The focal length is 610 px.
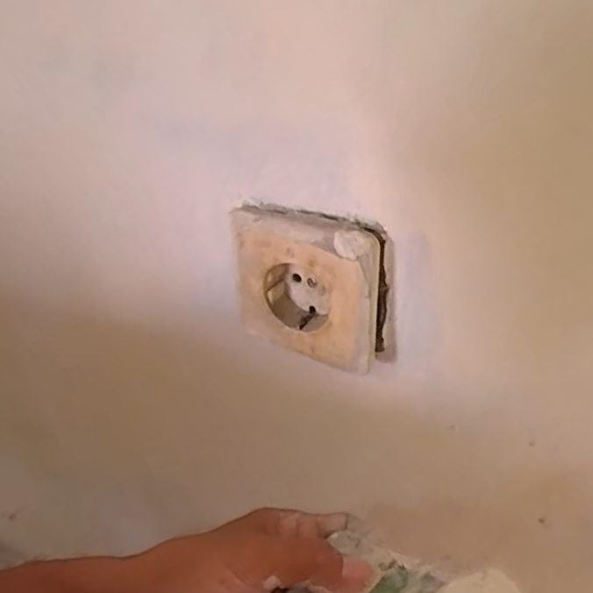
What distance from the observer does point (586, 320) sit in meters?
0.271

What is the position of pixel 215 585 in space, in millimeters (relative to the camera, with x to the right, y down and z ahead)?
(-36, 129, 274)

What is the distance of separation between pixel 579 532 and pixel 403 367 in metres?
0.141

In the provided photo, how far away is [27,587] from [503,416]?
0.860 feet

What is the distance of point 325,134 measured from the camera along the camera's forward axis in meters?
0.274

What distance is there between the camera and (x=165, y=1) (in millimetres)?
275

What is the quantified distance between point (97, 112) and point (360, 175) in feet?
0.497

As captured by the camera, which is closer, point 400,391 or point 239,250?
point 239,250

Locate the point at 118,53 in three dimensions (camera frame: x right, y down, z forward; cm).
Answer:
(-8.7, -12.0, 30.1)

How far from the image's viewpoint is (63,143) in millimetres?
362

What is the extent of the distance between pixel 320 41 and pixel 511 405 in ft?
0.670

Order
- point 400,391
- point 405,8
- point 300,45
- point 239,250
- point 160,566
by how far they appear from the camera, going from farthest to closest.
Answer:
point 400,391 → point 239,250 → point 160,566 → point 300,45 → point 405,8

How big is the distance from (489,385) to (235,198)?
163 mm

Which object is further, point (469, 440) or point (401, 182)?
point (469, 440)

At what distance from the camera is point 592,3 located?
0.201 m

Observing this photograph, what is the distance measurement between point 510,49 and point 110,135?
21.5 centimetres

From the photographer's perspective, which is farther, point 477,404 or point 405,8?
point 477,404

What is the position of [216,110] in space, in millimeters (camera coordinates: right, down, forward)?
(-39, -89, 294)

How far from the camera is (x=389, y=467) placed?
0.409m

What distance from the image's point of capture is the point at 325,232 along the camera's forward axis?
28.8 centimetres

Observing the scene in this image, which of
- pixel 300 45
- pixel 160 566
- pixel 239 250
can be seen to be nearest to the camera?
pixel 300 45

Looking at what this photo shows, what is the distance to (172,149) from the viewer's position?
32.3 centimetres

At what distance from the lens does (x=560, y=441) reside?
321 millimetres
